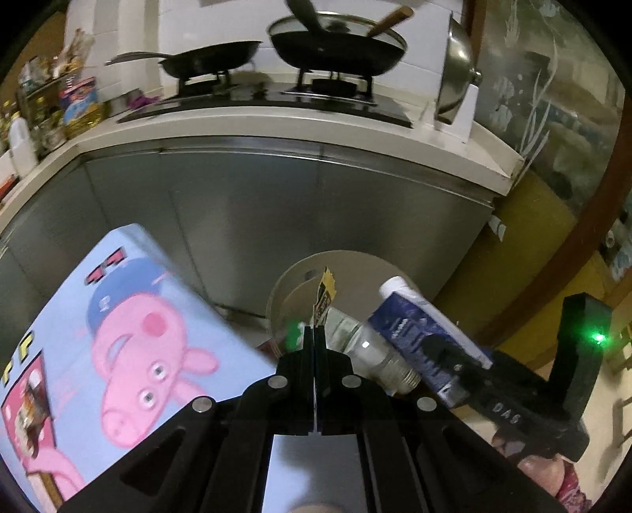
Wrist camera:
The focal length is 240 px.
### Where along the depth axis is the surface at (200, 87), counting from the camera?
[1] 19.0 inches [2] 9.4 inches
1

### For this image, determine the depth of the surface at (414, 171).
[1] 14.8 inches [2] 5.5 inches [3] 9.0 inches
1

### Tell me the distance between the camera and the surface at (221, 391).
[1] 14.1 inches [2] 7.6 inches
2

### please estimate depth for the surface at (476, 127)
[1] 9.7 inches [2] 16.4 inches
2

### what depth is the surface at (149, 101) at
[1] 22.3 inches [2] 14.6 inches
1

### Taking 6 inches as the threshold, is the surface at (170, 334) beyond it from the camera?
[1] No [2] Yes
2

